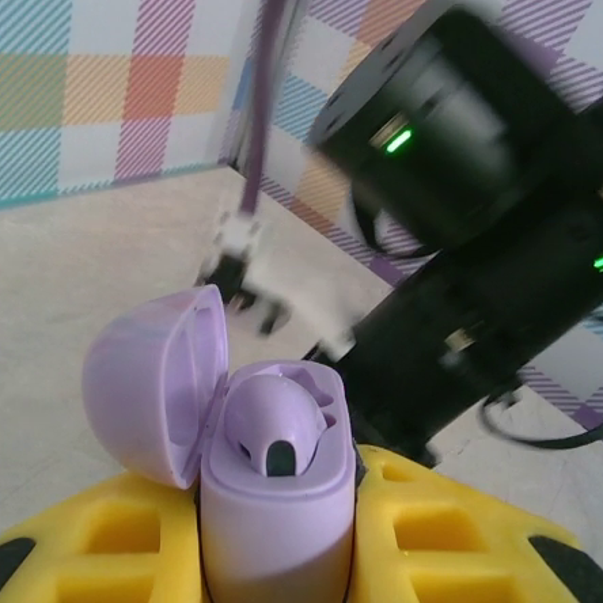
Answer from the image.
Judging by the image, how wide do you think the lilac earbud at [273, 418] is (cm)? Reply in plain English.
The width across the lilac earbud at [273, 418] works out to 1.3 centimeters.
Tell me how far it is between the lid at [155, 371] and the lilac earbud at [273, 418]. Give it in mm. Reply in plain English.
Straight-line distance, the lid at [155, 371] to the lilac earbud at [273, 418]: 15 millimeters.
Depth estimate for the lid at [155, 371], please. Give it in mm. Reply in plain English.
The z-distance from the camera to the lid at [155, 371] is 62 millimeters.
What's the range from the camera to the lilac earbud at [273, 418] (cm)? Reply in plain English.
The lilac earbud at [273, 418] lies at roughly 6.5 centimeters from the camera.
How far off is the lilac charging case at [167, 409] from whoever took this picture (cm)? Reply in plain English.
The range from the camera to the lilac charging case at [167, 409] is 6.4 centimeters.
